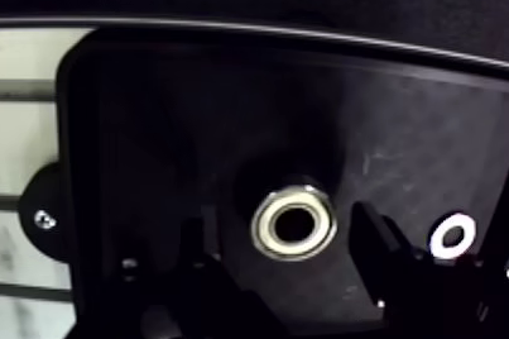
Q1. Would the silver bearing at (293, 220) go between two walls 2 cm apart?
(A) Yes
(B) No
A1. B

Q2. I want to know how far the black tray at (419, 130) is from the silver bearing at (293, 220).
(A) 15.4 cm
(B) 6.2 cm
(C) 9.8 cm
(D) 3.9 cm
A2. B

